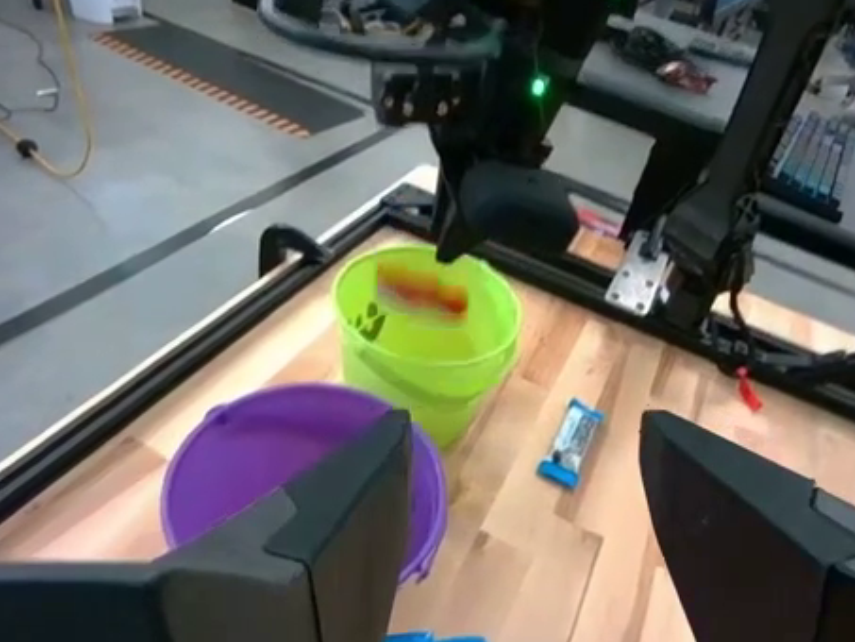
Question: Work out how much the end effector should move sideways and vertically to point at the round purple plastic bucket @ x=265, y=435.
Answer: left 14.1cm; down 13.7cm

Question: what's the forward distance to the round purple plastic bucket from the fingertips along the approach axis
Answer: 23.9cm

